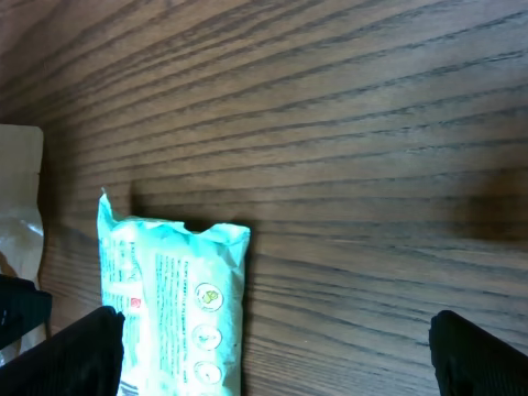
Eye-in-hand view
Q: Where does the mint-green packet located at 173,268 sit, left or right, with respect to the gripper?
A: left
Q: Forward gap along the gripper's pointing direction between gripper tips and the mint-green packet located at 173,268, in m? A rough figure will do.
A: 0.05 m
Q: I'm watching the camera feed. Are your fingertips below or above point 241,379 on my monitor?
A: above
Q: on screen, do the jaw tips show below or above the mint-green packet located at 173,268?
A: below
